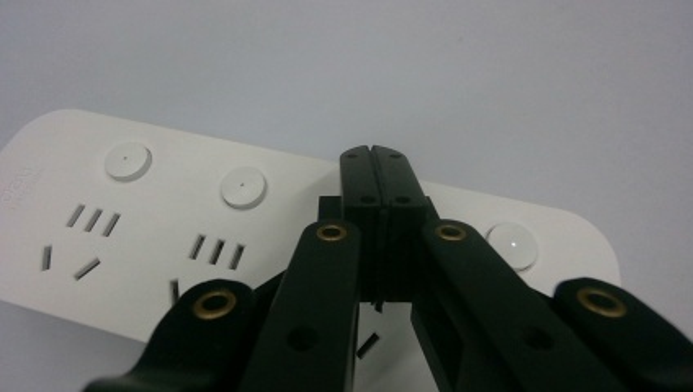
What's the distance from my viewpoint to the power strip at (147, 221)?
Approx. 110 millimeters.
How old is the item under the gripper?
I can't tell its age from the photo.
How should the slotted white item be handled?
Grip its edges and keep metal out of the slots.
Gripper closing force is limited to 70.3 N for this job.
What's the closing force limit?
70.3 N
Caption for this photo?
A black robot gripper hovers over a white object on a plain pale surface.
